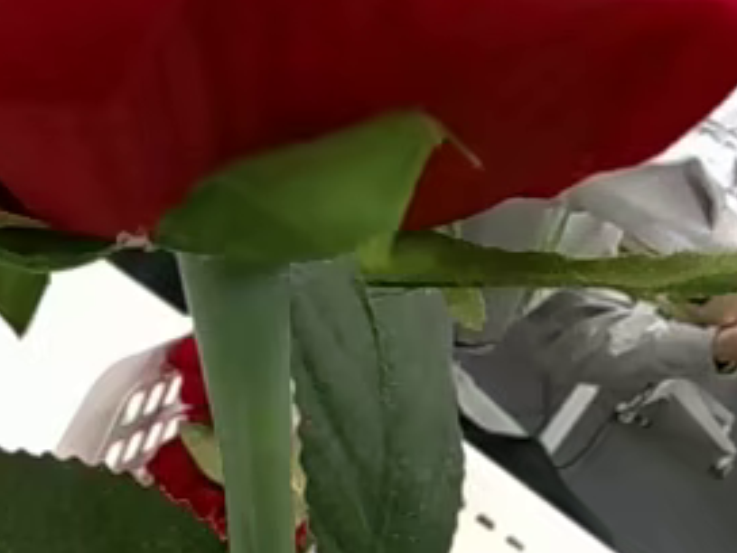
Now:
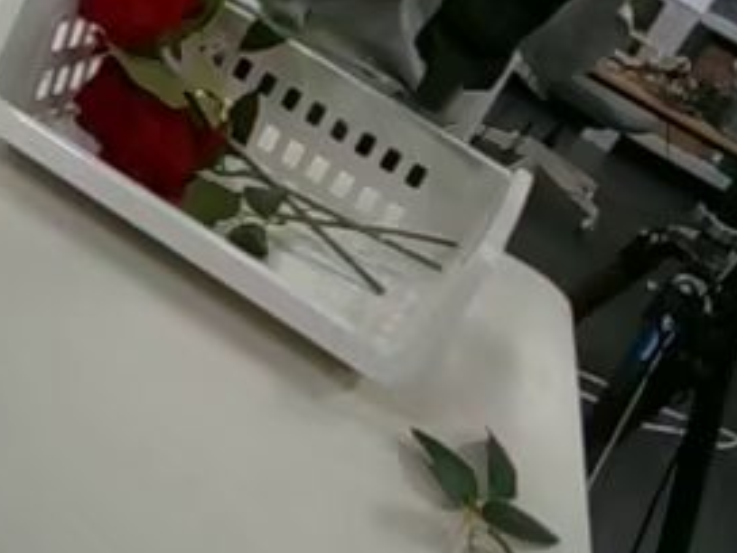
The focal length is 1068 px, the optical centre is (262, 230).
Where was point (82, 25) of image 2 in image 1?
[160, 392]
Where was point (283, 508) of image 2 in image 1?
out of view
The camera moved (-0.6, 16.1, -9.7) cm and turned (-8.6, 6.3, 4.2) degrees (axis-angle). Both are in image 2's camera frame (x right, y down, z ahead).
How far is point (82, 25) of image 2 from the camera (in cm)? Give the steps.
Match in image 1: (160, 392)
Lens distortion: small
Without the rotation = (160, 392) rotated by (8.6, -6.3, -4.2) degrees = (48, 243)
Disparity in y = 243 - 25 = 218 px
Pixels from centre = 243 - 230 = 13 px
Depth = (focal length × move down - pixels from centre × move ahead) / disparity = (1068 × 16.1 - 13 × (-9.7)) / 218 = (17194.8 - (-126.1)) / 218 = 17320.9 / 218 = 79.5 cm
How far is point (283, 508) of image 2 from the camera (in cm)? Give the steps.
Match in image 1: out of view, so can't triangulate
Depth by eye ≈ 55.2 cm
